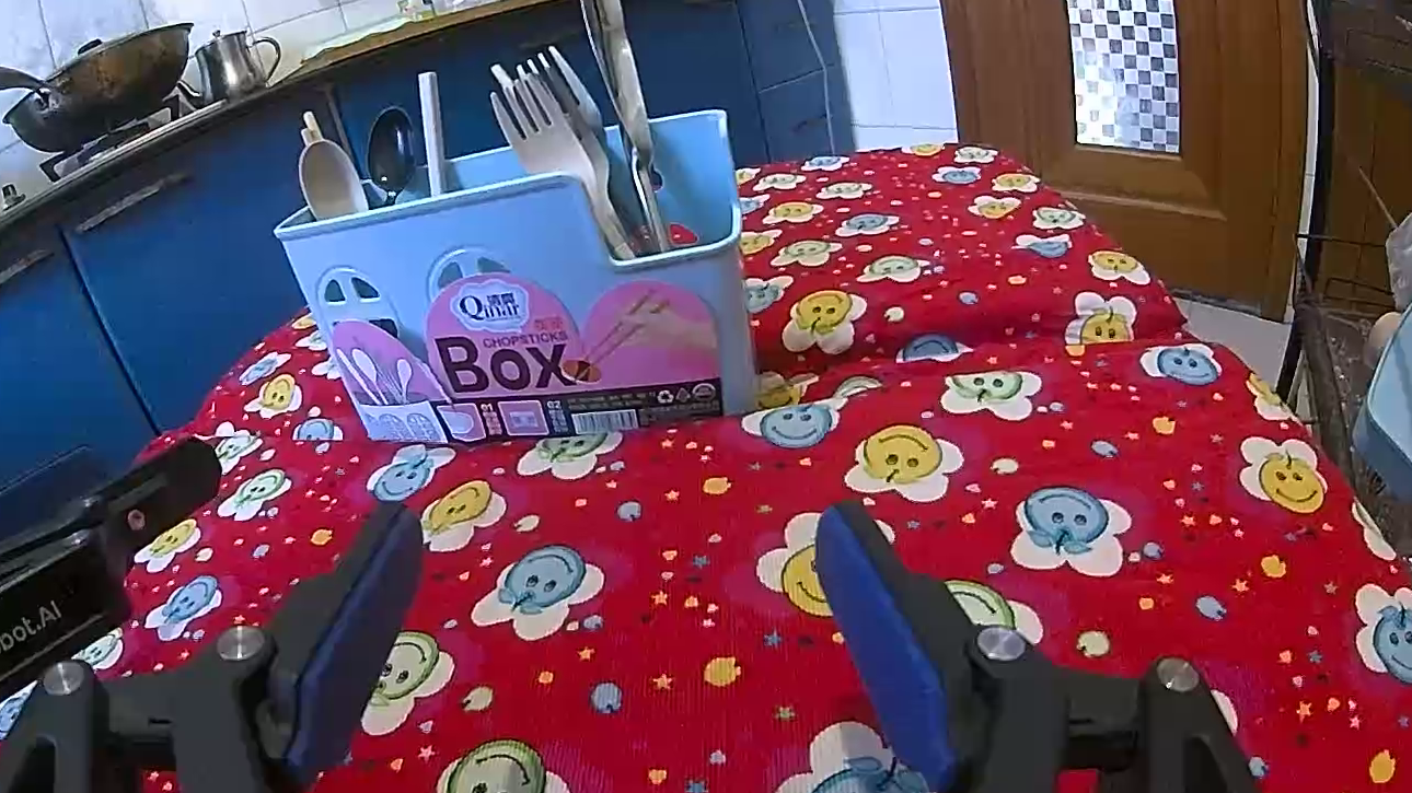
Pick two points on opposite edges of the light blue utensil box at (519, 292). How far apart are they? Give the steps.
Physical size ≈ 12.5 cm
Endpoints: (496, 150), (543, 435)
Size in the image = √((543 − 496)² + (435 − 150)²) = 289 px
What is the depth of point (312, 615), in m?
0.079
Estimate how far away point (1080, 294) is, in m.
0.259
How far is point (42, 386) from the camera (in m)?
0.562
